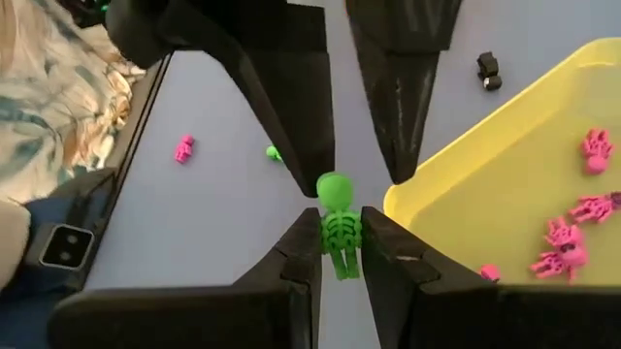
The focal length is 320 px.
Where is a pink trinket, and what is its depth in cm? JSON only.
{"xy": [598, 146], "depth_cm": 22.2}
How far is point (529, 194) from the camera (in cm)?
23.4
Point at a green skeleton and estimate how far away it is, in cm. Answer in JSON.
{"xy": [342, 226], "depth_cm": 9.9}
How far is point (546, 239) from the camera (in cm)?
21.0
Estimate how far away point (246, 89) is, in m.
0.106
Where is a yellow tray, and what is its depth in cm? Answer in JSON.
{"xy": [503, 180], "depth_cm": 24.4}
